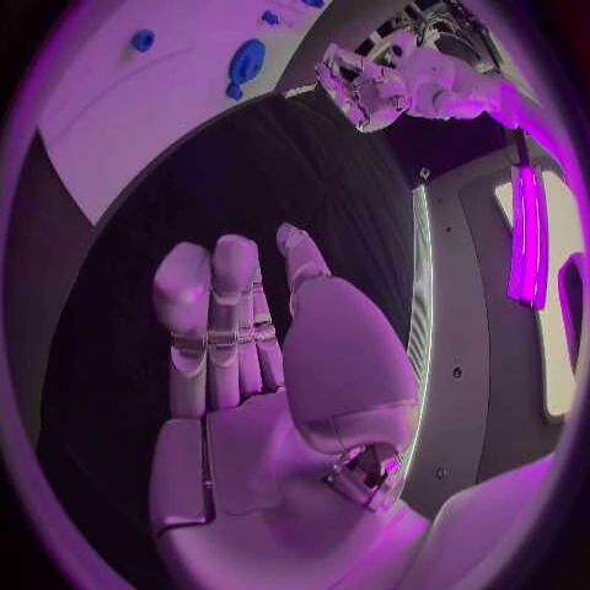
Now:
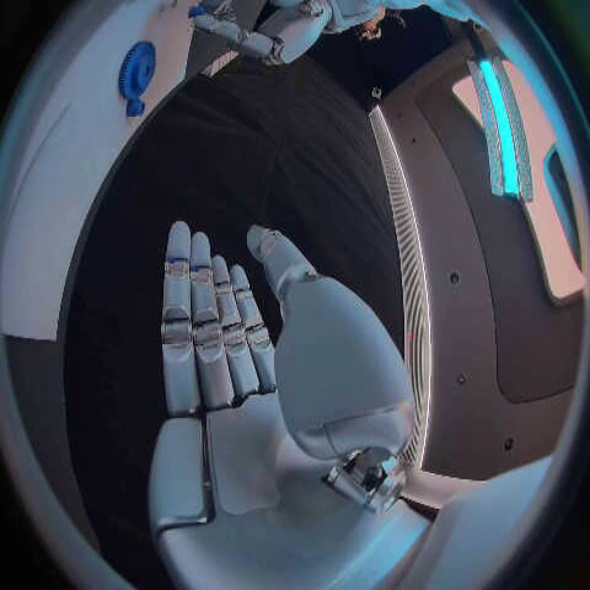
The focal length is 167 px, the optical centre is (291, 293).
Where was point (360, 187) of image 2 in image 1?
[389, 255]
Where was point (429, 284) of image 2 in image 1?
[431, 373]
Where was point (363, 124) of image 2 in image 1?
[405, 198]
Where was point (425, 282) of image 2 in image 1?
[428, 370]
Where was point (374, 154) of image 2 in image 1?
[409, 230]
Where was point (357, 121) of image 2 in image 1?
[400, 193]
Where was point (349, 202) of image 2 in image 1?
[375, 264]
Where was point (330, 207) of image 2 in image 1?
[357, 261]
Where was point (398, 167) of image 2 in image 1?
[428, 251]
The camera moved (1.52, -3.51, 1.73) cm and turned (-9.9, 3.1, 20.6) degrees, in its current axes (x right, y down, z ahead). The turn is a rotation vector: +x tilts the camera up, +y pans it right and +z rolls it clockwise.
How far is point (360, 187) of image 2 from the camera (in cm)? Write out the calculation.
Same point in image 1: (389, 255)
Lens distortion: too large to triangulate
Estimated depth ≈ 127.4 cm
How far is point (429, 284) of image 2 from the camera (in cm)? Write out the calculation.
Same point in image 1: (431, 373)
Lens distortion: too large to triangulate
Estimated depth ≈ 132.1 cm
